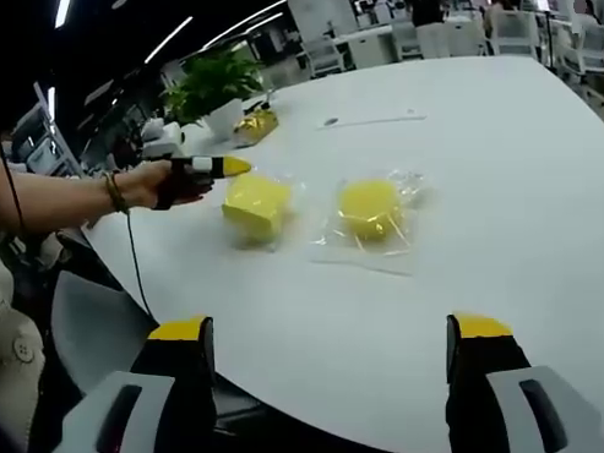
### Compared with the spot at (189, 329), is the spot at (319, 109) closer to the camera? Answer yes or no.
No

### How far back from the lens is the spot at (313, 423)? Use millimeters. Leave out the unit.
189

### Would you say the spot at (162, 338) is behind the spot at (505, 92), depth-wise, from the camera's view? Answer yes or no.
No

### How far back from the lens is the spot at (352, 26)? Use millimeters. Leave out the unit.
4227

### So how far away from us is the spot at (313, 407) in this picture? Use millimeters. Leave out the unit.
202

